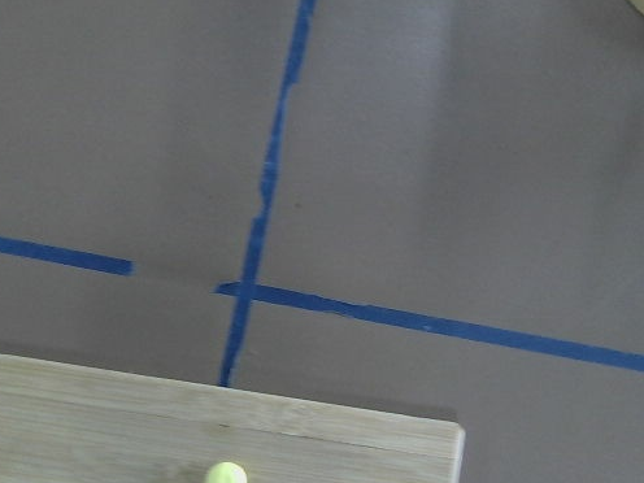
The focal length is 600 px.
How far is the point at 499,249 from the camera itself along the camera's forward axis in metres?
0.371

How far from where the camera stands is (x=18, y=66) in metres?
0.383

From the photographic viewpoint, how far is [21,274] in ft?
1.227

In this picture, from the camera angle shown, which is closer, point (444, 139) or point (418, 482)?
point (418, 482)

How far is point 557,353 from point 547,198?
96mm

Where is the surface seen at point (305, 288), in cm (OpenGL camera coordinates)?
(-1.0, -2.9, -37.1)

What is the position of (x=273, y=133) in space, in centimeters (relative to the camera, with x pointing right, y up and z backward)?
(-3.0, 6.8, -37.8)

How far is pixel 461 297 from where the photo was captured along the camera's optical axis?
369 mm

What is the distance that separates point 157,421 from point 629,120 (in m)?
0.339

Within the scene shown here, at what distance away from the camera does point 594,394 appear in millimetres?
364

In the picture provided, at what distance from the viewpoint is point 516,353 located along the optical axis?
14.44 inches

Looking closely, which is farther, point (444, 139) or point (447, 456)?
point (444, 139)

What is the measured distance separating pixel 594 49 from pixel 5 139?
0.372 metres

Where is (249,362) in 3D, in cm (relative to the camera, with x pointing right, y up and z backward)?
(-4.5, -7.5, -36.8)

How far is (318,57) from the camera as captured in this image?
38.0cm

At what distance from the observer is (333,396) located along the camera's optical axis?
0.366 meters

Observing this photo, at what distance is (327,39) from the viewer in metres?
0.381

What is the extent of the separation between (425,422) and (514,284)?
0.329 feet

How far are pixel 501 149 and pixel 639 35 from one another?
0.110 m

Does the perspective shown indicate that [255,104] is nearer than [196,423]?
No

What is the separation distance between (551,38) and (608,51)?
0.036 m
